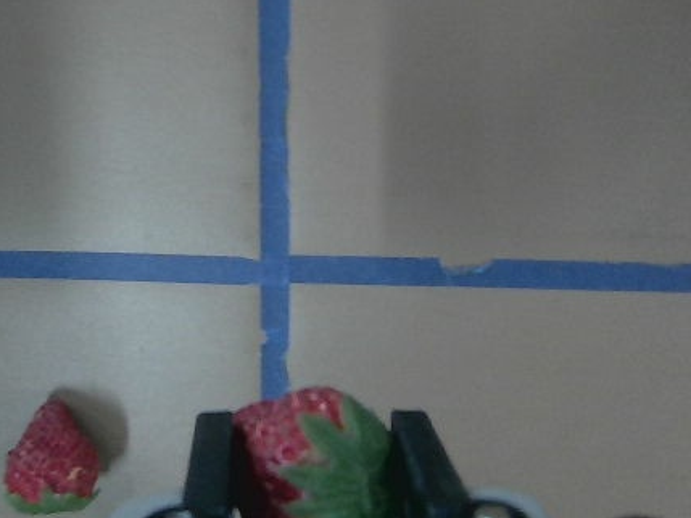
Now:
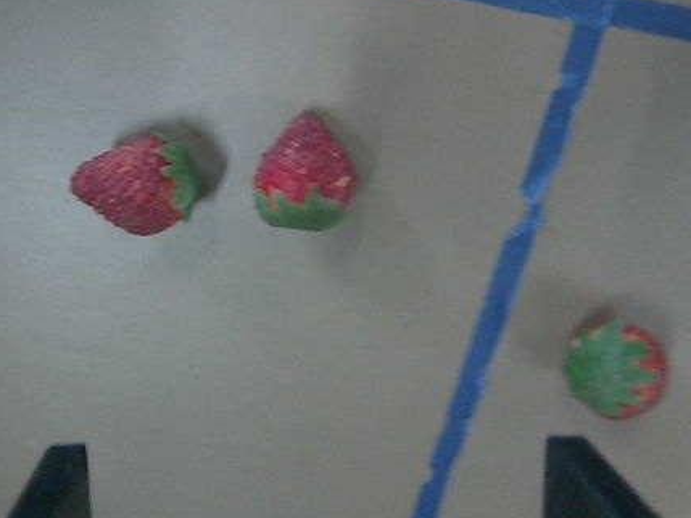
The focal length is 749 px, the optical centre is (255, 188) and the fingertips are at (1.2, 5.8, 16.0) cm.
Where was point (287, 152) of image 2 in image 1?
[21, 453]
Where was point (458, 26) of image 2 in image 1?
[162, 305]
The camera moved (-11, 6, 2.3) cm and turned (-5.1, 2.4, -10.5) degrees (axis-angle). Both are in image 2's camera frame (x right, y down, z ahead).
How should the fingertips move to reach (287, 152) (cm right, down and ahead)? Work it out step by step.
Match in image 1: (21, 453)
Lens distortion: small
With the camera's turn undone = (21, 453) rotated by (5.1, -2.4, 10.5) degrees = (-46, 335)
Disparity in x = -46 - 287 = -333 px
Pixels from centre = -46 - 255 = -301 px
Depth = (focal length * move right - pixels from centre * move ahead) / disparity = (749 * (-11) - (-301) * 2.3) / (-333) = (-8239 - (-692.3)) / (-333) = -7546.7 / (-333) = 22.7 cm
Right of the camera = (x - centre x) * depth / focal length = (287 - 255) * 22.7 / 749 = 1.0 cm
Down from the camera = (y - centre y) * depth / focal length = (152 - 188) * 22.7 / 749 = -1.1 cm
Offset = (right, down, depth) - fingertips = (1.0, -1.1, 22.7) - (1.2, 5.8, 16.0) = (-0.2, -6.9, 6.7) cm
Between the fingers? no
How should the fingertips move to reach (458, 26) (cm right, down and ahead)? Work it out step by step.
Match in image 1: (162, 305)
Lens distortion: small
With the camera's turn undone = (162, 305) rotated by (5.1, -2.4, 10.5) degrees = (117, 217)
Disparity in x = 117 - 458 = -341 px
Pixels from centre = 117 - 255 = -138 px
Depth = (focal length * move right - pixels from centre * move ahead) / disparity = (749 * (-11) - (-138) * 2.3) / (-341) = (-8239 - (-317.4)) / (-341) = -7921.6 / (-341) = 23.2 cm
Right of the camera = (x - centre x) * depth / focal length = (458 - 255) * 23.2 / 749 = 6.3 cm
Down from the camera = (y - centre y) * depth / focal length = (26 - 188) * 23.2 / 749 = -5.0 cm
Offset = (right, down, depth) - fingertips = (6.3, -5.0, 23.2) - (1.2, 5.8, 16.0) = (5.1, -10.8, 7.2) cm
Between the fingers? no
